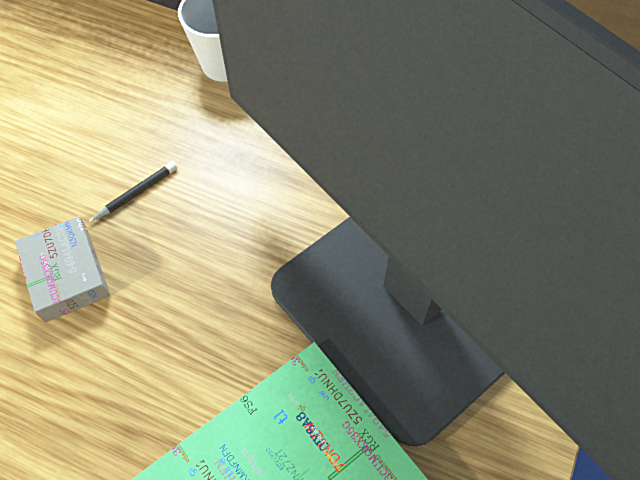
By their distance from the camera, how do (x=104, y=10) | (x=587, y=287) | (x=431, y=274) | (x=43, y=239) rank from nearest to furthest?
(x=587, y=287) → (x=431, y=274) → (x=43, y=239) → (x=104, y=10)

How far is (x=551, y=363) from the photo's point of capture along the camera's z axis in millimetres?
444

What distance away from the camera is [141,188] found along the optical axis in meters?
0.705

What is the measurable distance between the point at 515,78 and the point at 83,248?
479 mm

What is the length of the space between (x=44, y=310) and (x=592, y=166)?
0.513 metres

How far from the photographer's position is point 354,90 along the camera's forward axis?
1.445 feet

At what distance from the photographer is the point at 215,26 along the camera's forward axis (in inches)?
31.01

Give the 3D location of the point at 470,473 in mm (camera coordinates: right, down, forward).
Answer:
(132, 204, 571)

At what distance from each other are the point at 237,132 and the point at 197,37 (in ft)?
0.367

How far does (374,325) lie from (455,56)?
341mm

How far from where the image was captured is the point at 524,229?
376 millimetres

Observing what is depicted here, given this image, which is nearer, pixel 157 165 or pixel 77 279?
pixel 77 279

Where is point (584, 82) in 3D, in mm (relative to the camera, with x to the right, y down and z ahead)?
(112, -67, 277)

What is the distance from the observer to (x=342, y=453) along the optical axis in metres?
0.564

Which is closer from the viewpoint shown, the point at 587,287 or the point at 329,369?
the point at 587,287

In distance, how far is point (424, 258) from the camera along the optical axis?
50.8cm

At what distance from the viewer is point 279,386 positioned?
592mm

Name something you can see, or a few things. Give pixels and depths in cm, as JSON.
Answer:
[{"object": "pen", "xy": [136, 190], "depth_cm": 70.3}]
